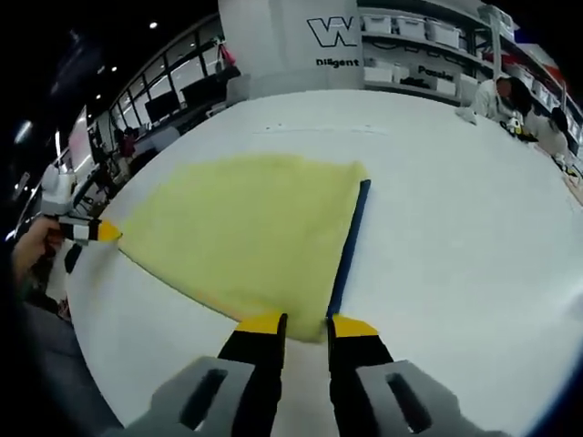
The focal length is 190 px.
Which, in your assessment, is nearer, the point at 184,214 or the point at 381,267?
the point at 381,267

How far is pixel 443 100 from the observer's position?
138.3cm

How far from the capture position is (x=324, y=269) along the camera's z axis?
0.139 m

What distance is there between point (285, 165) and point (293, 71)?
954 millimetres

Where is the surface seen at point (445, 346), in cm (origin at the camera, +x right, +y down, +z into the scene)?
(9.9, 8.2, 8.5)

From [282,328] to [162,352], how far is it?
123mm

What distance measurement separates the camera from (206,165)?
12.20 inches

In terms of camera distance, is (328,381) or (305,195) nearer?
(328,381)

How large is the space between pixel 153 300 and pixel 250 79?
7.322ft

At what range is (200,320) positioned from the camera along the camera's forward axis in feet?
0.414

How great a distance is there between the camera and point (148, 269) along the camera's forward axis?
16.6 cm

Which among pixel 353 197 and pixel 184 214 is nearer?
pixel 353 197

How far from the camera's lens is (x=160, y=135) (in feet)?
5.148

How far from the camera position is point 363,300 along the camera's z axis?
12.3 cm

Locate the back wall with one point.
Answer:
(273, 45)

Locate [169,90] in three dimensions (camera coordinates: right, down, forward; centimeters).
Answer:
(-275.2, -287.6, 251.2)

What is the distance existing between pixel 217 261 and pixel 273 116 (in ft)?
1.557

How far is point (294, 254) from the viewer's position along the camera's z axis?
155mm
